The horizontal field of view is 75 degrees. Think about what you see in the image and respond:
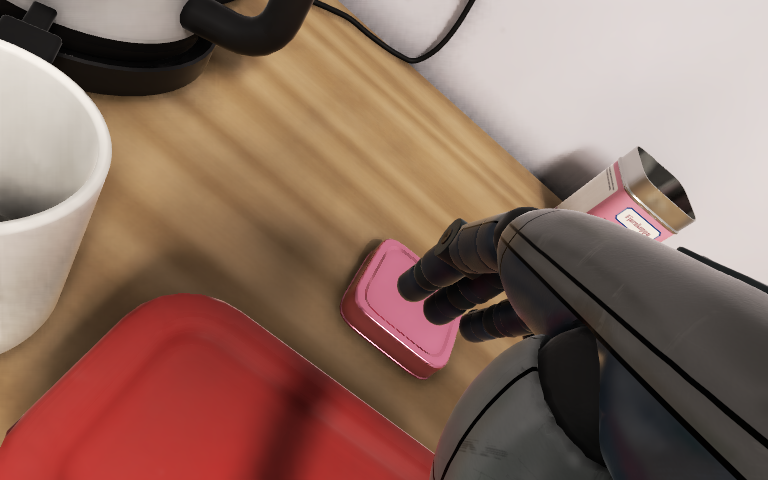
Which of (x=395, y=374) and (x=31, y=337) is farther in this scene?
(x=395, y=374)

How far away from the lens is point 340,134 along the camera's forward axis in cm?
42.1

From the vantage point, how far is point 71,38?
10.87 inches

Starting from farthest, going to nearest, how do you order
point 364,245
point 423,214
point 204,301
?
1. point 423,214
2. point 364,245
3. point 204,301

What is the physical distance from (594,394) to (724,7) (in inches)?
21.78

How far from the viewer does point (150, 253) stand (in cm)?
26.2

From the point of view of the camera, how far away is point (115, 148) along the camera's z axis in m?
0.285

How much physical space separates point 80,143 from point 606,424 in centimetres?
18.8

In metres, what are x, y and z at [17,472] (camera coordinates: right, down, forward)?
(-0.094, 0.060, 0.130)

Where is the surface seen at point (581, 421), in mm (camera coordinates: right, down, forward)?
(29, 27, 74)

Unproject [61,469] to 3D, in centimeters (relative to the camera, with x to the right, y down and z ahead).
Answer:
(-8.9, 6.3, 13.9)

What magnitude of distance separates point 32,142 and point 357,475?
17.6 centimetres

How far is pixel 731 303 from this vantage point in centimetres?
6.7

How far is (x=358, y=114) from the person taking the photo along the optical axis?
0.455 m

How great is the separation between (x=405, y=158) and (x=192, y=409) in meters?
0.331

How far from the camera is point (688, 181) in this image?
0.576 m

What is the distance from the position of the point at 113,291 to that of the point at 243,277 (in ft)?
0.222

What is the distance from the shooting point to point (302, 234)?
0.332 meters

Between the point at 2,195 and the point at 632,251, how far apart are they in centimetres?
24.2

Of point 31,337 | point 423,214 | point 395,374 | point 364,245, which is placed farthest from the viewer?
point 423,214

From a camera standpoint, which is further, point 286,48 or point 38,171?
point 286,48

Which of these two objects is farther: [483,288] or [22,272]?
[483,288]

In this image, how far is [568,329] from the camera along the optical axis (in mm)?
89
